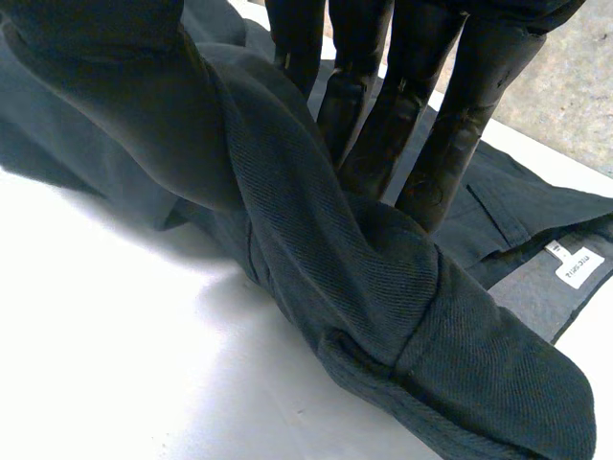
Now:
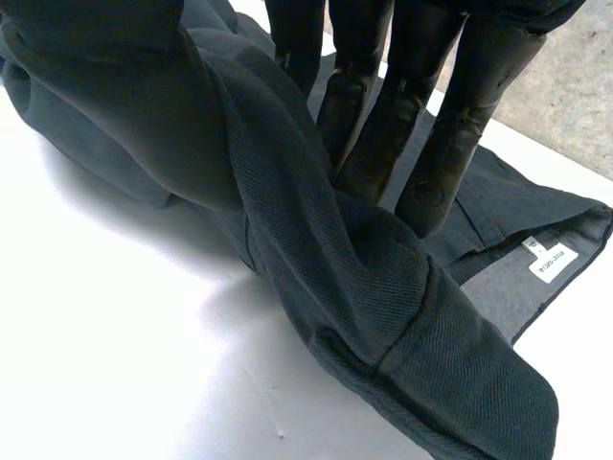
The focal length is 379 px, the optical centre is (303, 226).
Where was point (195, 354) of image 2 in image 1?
[209, 366]
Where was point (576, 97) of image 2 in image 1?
[587, 100]
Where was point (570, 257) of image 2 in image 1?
[596, 262]
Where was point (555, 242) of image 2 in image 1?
[579, 247]
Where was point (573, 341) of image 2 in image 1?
[610, 351]
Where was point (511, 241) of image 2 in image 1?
[535, 244]
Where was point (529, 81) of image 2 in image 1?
[538, 85]
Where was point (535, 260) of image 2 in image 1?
[561, 264]
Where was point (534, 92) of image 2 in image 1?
[544, 96]
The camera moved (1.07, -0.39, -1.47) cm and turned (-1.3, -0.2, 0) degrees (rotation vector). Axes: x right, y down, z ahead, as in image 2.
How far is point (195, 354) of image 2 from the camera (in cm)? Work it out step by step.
Match in image 1: (209, 366)
Lens distortion: small
Corrected for the turn = (209, 366) rotated by (1.3, 0.2, 0) degrees = (211, 356)
Parallax in x = 211 - 195 = 16 px
Pixels from centre = 211 - 303 = -92 px
Depth = (focal length · move right - pixels from centre · move ahead) / parallax = (379 · 1.07 - (-92) · (-1.47)) / 16 = (405.53 - 135.24) / 16 = 270.29 / 16 = 16.9 cm
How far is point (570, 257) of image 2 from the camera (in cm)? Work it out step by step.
Match in image 1: (596, 262)
Lens distortion: small
Corrected for the turn = (596, 262) rotated by (1.3, 0.2, 0) degrees = (598, 253)
Parallax in x = 598 - 570 = 28 px
Pixels from centre = 598 - 303 = 295 px
Depth = (focal length · move right - pixels from centre · move ahead) / parallax = (379 · 1.07 - 295 · (-1.47)) / 28 = (405.53 - (-433.65)) / 28 = 839.18 / 28 = 30.0 cm
